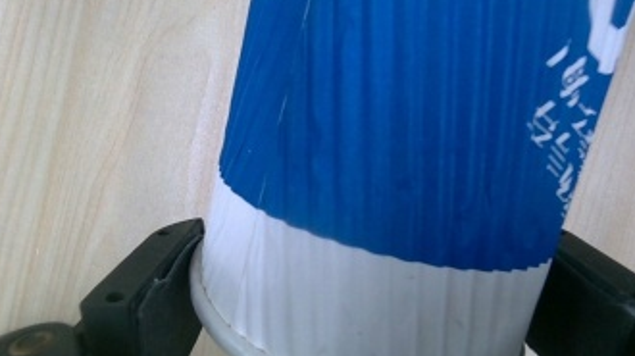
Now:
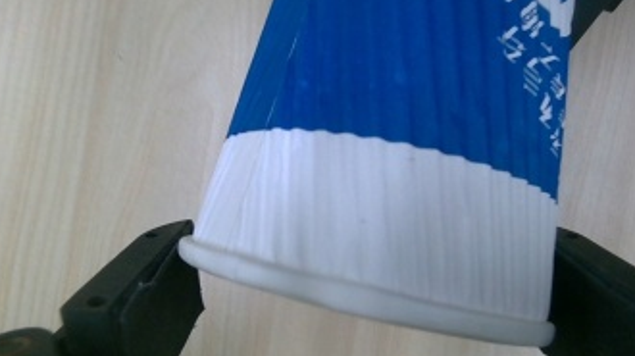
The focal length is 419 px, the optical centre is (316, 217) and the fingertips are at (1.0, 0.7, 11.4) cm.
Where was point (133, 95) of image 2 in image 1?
[124, 35]
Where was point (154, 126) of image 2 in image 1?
[145, 70]
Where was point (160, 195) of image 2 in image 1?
[146, 146]
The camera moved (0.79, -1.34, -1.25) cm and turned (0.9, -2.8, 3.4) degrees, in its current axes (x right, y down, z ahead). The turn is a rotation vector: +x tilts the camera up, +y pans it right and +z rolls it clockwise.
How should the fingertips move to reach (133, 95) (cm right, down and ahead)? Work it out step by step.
Match in image 1: (124, 35)
Lens distortion: small
Corrected for the turn = (124, 35) rotated by (-0.9, 2.8, -3.4) degrees = (139, 57)
Parallax in y = 57 - 95 = -38 px
Pixels from centre = 57 - 217 = -160 px
Depth = (focal length * move down - pixels from centre * move ahead) / parallax = (419 * (-1.34) - (-160) * (-1.25)) / (-38) = (-561.46 - 200) / (-38) = -761.46 / (-38) = 20.0 cm
Right of the camera = (x - centre x) * depth / focal length = (133 - 316) * 20.0 / 419 = -8.7 cm
Down from the camera = (y - centre y) * depth / focal length = (95 - 217) * 20.0 / 419 = -5.8 cm
From the fingertips = (right, down, depth) - fingertips = (-8.7, -5.8, 20.0) - (1.0, 0.7, 11.4) = (-9.7, -6.5, 8.6) cm
Between the fingers? no
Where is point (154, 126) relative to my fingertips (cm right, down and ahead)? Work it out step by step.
Match in image 1: (145, 70)
Lens distortion: small
Corrected for the turn = (145, 70) rotated by (-0.9, 2.8, -3.4) degrees = (161, 90)
Parallax in y = 90 - 126 = -36 px
Pixels from centre = 90 - 217 = -127 px
Depth = (focal length * move down - pixels from centre * move ahead) / parallax = (419 * (-1.34) - (-127) * (-1.25)) / (-36) = (-561.46 - 158.75) / (-36) = -720.21 / (-36) = 20.0 cm
Right of the camera = (x - centre x) * depth / focal length = (154 - 316) * 20.0 / 419 = -7.7 cm
Down from the camera = (y - centre y) * depth / focal length = (126 - 217) * 20.0 / 419 = -4.3 cm
From the fingertips = (right, down, depth) - fingertips = (-7.7, -4.3, 20.0) - (1.0, 0.7, 11.4) = (-8.7, -5.0, 8.6) cm
Between the fingers? no
